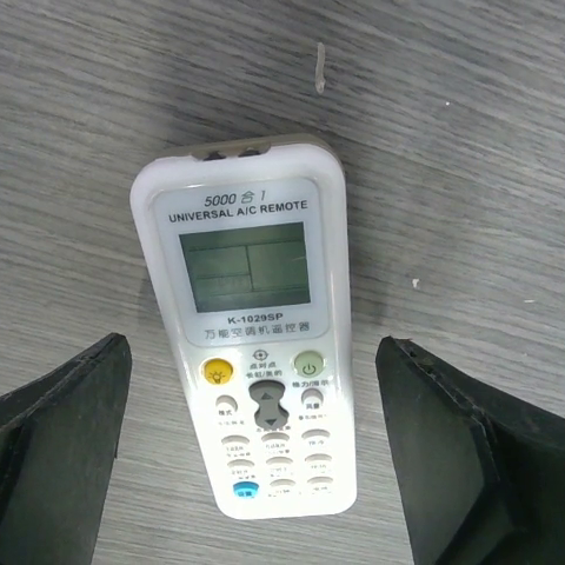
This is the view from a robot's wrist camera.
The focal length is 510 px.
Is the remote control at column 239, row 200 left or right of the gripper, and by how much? left by 0.4cm
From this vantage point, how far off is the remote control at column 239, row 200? 11.3cm
